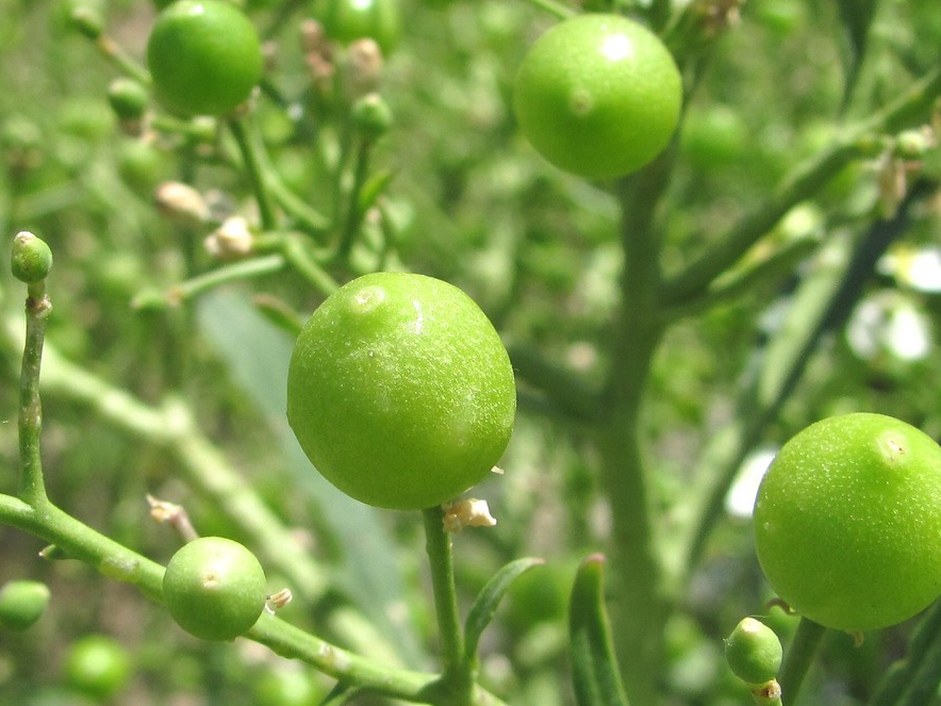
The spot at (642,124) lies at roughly 8.3 cm from the camera.
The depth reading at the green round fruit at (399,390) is 6.7 cm.
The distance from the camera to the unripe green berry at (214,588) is 6.6 cm.
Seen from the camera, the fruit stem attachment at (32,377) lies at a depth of 6.8 cm.
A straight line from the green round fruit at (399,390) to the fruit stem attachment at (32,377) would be 1.4 cm long.
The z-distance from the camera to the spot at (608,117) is 8.1 cm.
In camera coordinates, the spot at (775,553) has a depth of 7.1 cm.
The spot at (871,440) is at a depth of 6.9 cm.
